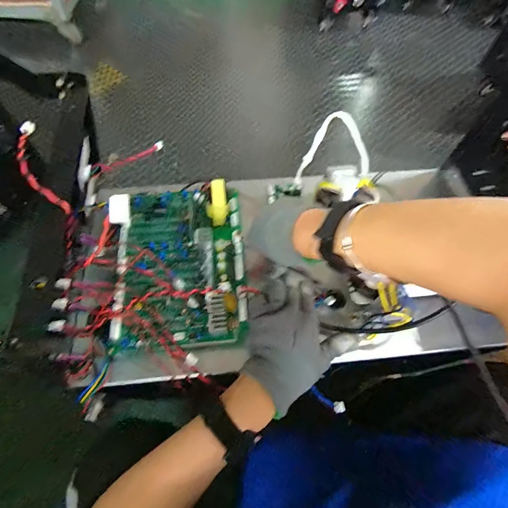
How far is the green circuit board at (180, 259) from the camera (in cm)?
42.3
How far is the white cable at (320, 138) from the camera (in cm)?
45.2
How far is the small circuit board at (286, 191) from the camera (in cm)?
49.3
